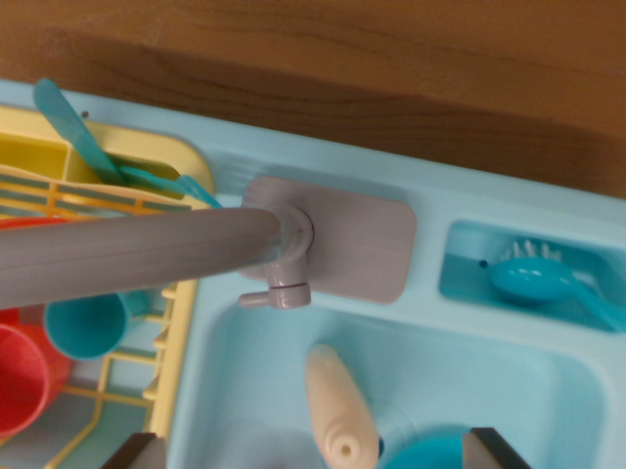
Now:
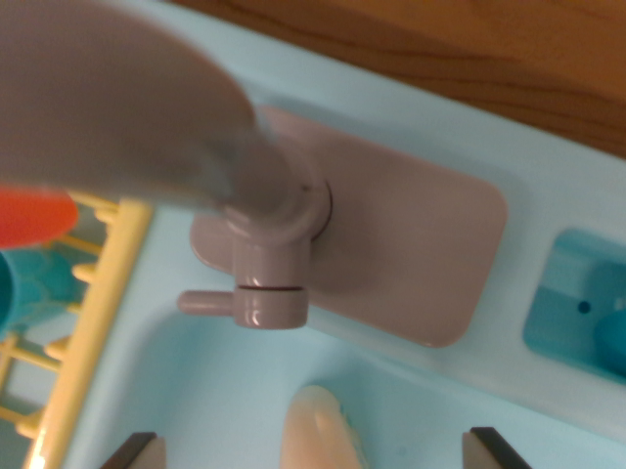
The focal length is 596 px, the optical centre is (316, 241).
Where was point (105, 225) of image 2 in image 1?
hidden
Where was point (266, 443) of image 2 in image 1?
[293, 386]
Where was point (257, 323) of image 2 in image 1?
[285, 306]
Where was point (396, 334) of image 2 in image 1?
[363, 300]
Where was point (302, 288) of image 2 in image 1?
[306, 283]
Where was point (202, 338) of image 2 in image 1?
[240, 324]
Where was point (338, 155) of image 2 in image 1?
[313, 201]
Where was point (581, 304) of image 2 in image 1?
[481, 262]
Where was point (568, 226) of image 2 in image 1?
[456, 218]
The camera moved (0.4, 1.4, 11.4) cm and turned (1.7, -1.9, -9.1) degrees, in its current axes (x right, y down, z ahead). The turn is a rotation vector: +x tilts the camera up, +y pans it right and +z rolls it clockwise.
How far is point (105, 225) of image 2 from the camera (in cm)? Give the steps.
Match in image 1: hidden, so can't triangulate
Depth by eye ~ 24.0 cm
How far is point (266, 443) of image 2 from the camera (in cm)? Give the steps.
Match in image 1: (293, 386)
Lens distortion: small
Corrected for the turn = (293, 386) rotated by (-1.7, 1.9, 9.1) degrees = (288, 401)
Parallax in y = 401 - 443 = -42 px
Pixels from centre = 401 - 241 = 160 px
Depth = (focal length * move down - pixels from centre * move ahead) / parallax = (596 * 1.4 - 160 * 11.4) / (-42) = (834.4 - 1824) / (-42) = -989.6 / (-42) = 23.6 cm
